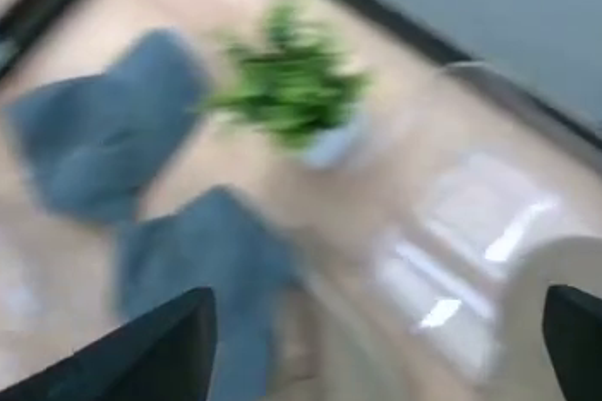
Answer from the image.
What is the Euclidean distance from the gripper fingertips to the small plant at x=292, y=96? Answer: 12 in
